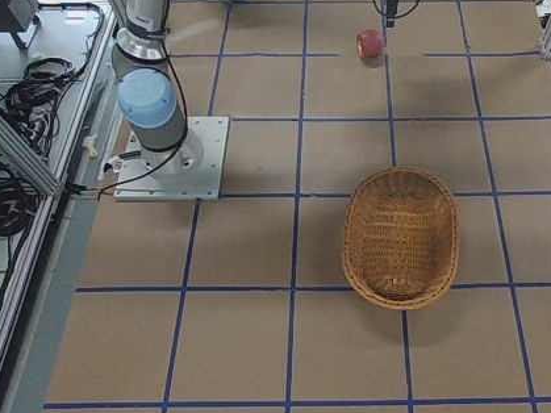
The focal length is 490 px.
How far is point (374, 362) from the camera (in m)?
0.983
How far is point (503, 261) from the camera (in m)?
1.090
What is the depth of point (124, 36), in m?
1.065
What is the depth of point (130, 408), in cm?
94.4
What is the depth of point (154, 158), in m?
1.147
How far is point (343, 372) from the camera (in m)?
0.973
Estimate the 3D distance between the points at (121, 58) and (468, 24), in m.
0.993
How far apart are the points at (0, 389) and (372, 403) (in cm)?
152.8
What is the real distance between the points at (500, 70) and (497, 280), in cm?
65.5
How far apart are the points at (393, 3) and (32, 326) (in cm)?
174.9
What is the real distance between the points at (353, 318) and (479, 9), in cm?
107.3
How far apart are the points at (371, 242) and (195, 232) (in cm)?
41.3
